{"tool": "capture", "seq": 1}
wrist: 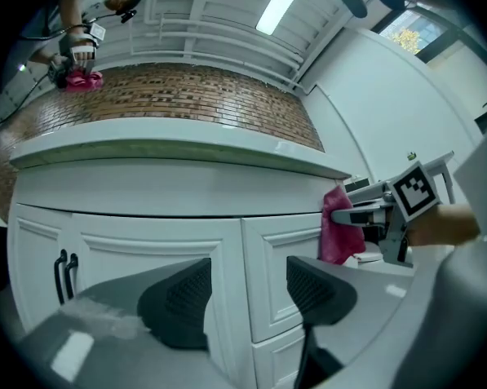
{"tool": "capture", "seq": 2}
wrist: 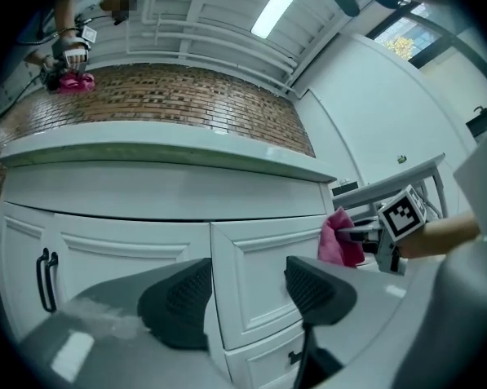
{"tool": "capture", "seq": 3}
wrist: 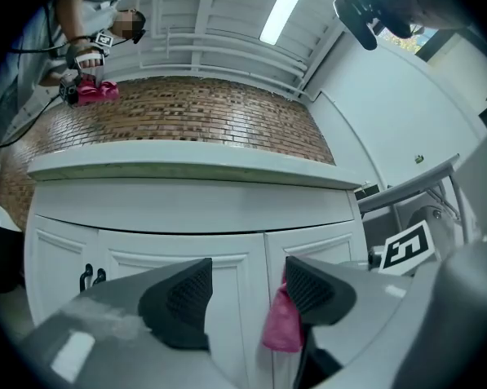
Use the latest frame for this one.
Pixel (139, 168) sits 162 mm from the camera.
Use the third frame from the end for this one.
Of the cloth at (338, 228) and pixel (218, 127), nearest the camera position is pixel (218, 127).
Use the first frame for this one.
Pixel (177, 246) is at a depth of 148 mm.
